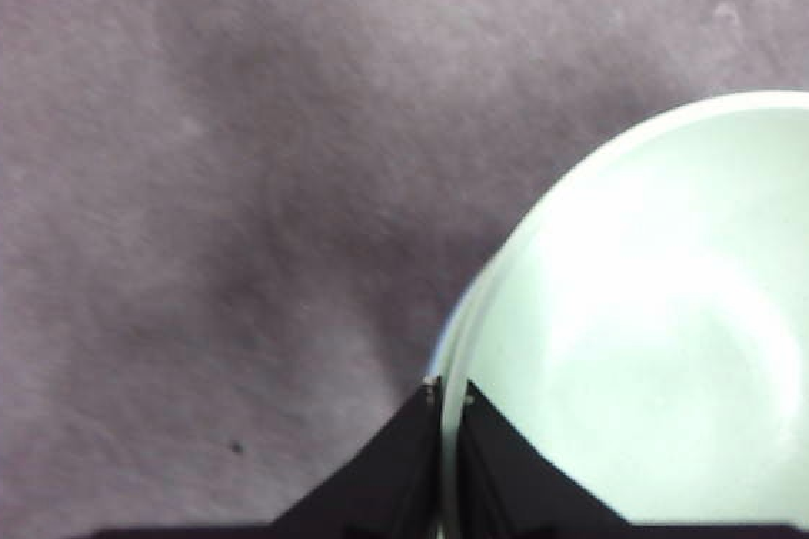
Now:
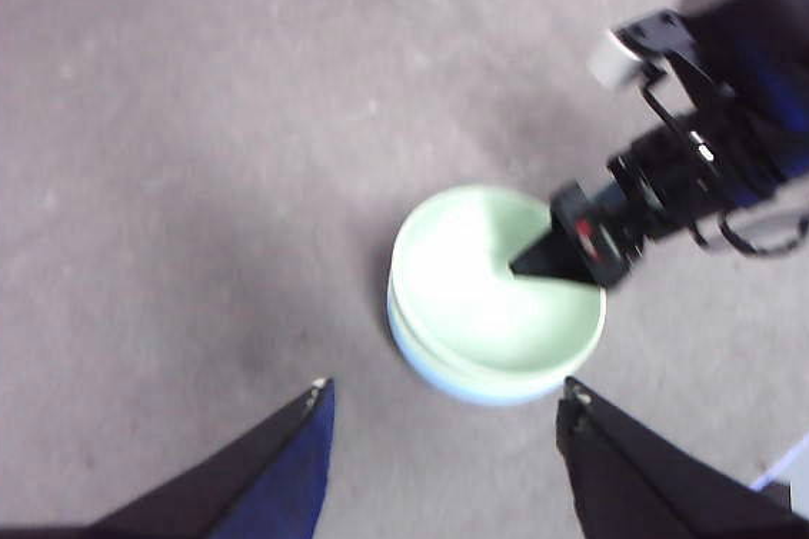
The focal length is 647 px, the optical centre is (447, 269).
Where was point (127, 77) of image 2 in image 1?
out of view
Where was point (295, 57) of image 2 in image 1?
out of view
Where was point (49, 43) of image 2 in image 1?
out of view
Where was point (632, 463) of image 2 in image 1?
on the gripper
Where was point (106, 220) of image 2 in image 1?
out of view
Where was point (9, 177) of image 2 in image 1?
out of view
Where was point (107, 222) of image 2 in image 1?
out of view
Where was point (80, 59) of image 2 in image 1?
out of view
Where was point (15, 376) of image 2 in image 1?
out of view
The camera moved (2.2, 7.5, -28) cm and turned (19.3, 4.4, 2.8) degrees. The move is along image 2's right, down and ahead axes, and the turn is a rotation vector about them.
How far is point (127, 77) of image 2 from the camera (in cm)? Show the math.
Same point in image 1: out of view, so can't triangulate
Depth by eye ≈ 53.6 cm
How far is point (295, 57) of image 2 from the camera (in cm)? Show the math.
Same point in image 1: out of view, so can't triangulate
Depth by eye ≈ 57.6 cm
